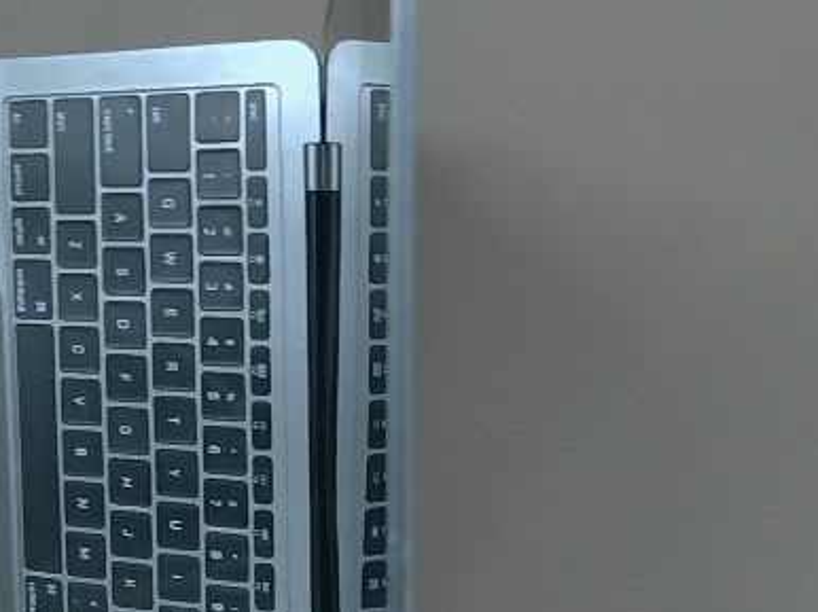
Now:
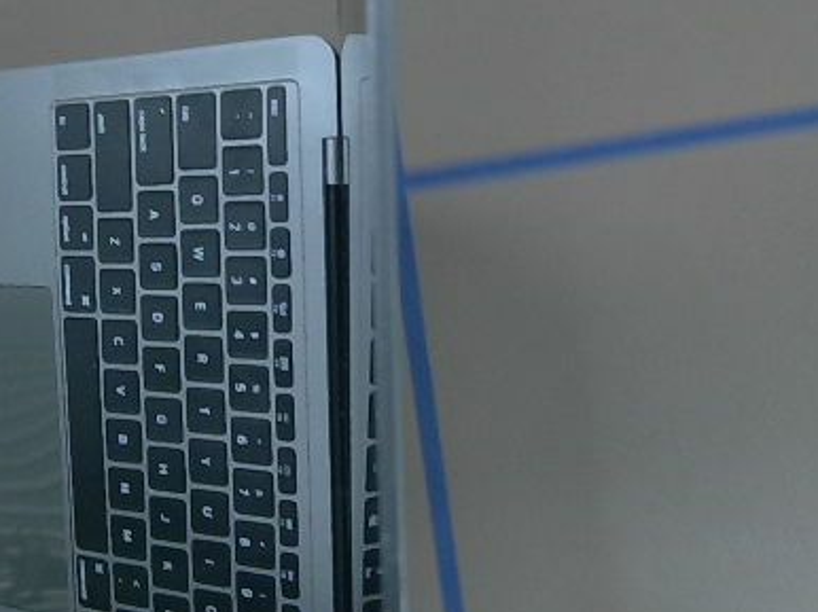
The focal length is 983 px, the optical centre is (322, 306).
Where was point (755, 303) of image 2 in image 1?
out of view
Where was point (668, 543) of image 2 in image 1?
out of view
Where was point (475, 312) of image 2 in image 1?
out of view
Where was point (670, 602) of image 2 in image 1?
out of view
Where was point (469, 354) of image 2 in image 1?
out of view
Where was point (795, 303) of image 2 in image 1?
out of view
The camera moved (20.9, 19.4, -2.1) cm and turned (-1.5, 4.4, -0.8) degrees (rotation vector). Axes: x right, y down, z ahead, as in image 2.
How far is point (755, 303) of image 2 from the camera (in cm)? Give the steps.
Match in image 1: out of view, so can't triangulate
Depth by eye ≈ 46.3 cm
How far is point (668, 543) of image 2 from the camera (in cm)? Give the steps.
Match in image 1: out of view, so can't triangulate
Depth by eye ≈ 48.1 cm
